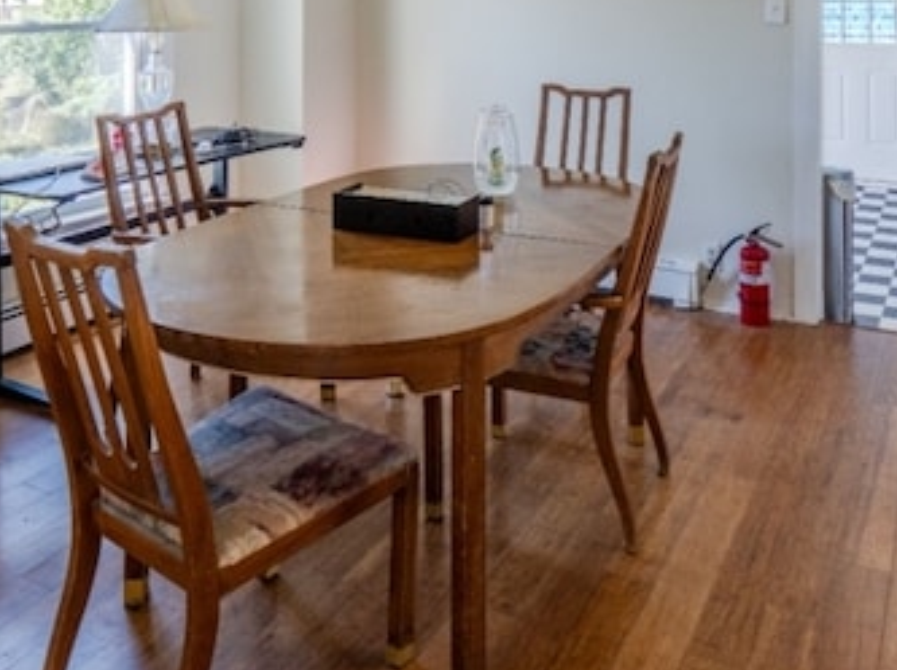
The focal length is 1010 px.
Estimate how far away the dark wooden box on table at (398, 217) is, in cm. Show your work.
Endpoints: (331, 205), (480, 218)
Physical size ≈ 37.8 cm
Size in the image = sqrt((480 - 331)^2 + (218 - 205)^2) = 150 px
Distance from the camera = focal length * physical size / size in the image = 1010 * 37.8 / 150 = 254.5 cm
